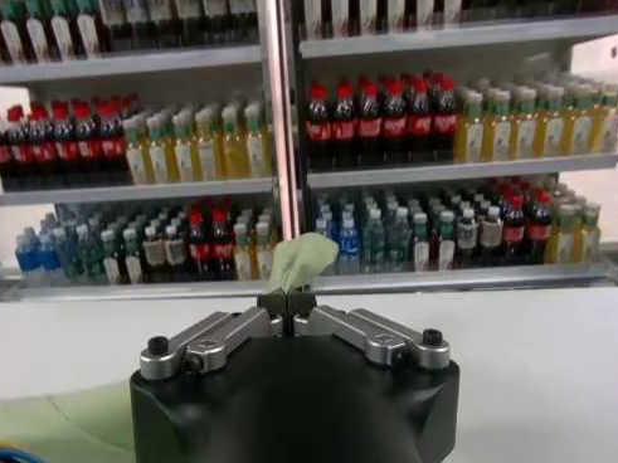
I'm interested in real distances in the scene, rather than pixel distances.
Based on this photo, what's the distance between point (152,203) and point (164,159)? 0.318 m.
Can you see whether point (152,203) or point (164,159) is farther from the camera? Point (152,203).
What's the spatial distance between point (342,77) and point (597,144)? 0.747 m.
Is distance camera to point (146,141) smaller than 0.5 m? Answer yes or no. No.
